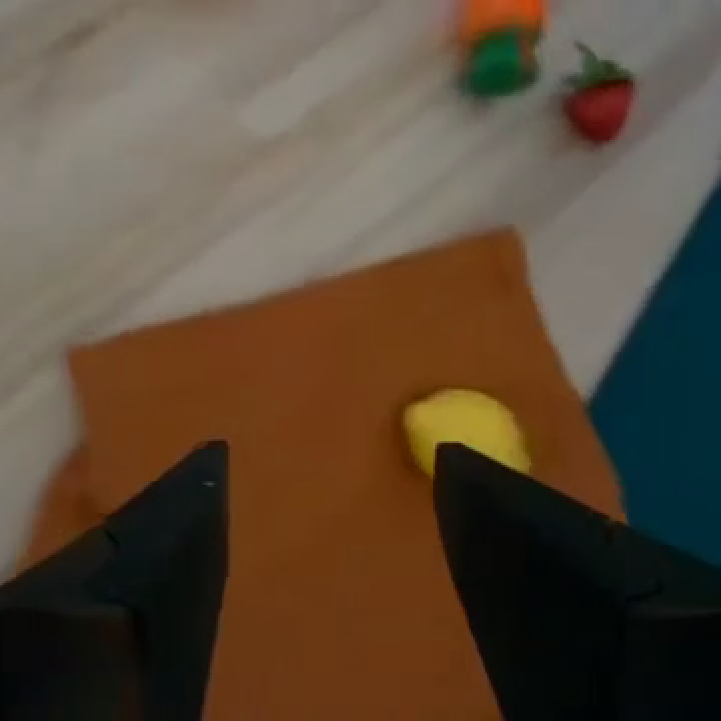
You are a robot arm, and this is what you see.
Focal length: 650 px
The approach depth from the fingertips to the strawberry is about 10.6 inches.
In the pointing direction, the distance still to close between the jaws and the orange cloth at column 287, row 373 is 7.0 inches.
In the eye-in-hand camera, the up/down gap between the gripper's aim and the strawberry is 2.8 inches up.
The TCP must translate sideways to align with the orange cloth, by 0.2 inches to the left.
The horizontal offset in the image from the tool tip to the yellow lemon is 2.6 inches to the right.
The left-right offset of the strawberry with respect to the end effector is 6.2 inches to the right.
